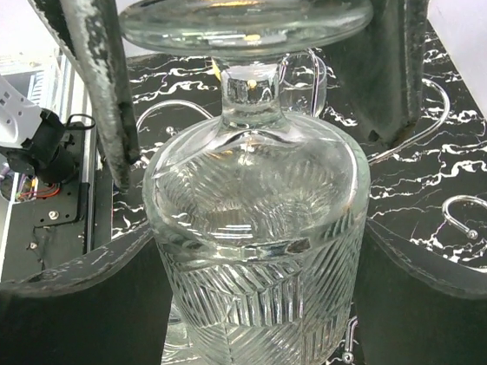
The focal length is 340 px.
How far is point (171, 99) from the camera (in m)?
0.668
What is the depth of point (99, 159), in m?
0.619
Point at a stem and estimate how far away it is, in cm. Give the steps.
Position in the image: (250, 81)
Endpoints: (222, 94), (278, 91)
Size in the image = sqrt((278 - 222)^2 + (94 - 91)^2) = 56 px
Real size: about 1.4 cm
Depth = focal length * real size / size in the image = 340 * 1.4 / 56 = 8.5 cm
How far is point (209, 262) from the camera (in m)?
0.083
